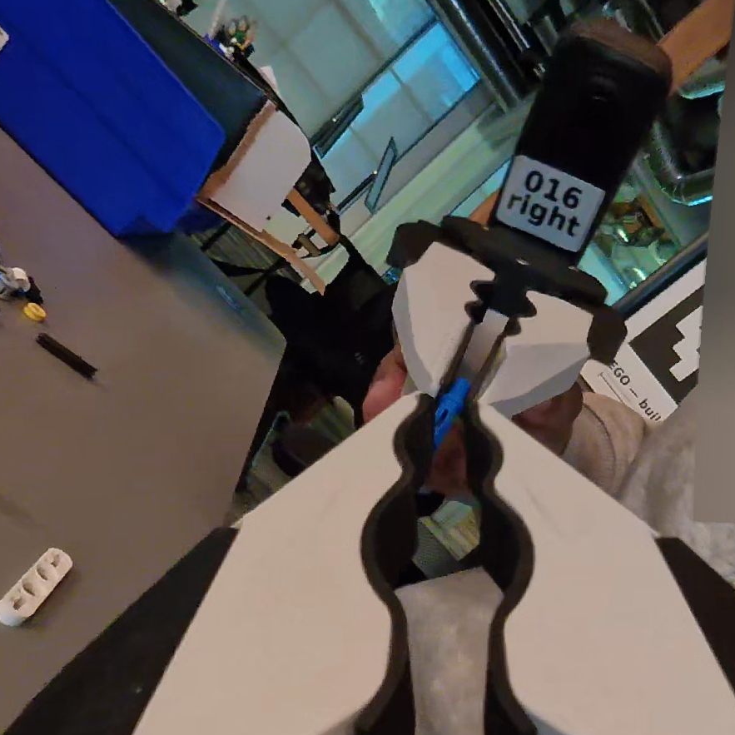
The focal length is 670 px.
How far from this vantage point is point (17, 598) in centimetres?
17.2

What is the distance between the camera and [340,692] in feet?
0.226

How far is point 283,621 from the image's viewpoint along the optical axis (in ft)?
0.260

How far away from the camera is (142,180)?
0.485 meters

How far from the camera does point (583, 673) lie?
67 millimetres

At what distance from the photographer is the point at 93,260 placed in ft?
1.413

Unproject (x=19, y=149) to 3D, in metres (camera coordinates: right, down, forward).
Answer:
(-0.210, -0.126, 0.484)

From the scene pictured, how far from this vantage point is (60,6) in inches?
18.32

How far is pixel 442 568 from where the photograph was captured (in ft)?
1.614

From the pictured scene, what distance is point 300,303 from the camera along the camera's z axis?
2600mm

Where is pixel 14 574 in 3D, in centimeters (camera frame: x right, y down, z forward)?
(-9.0, 5.7, 18.3)

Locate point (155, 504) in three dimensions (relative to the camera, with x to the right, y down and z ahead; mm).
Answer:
(-78, 56, 264)
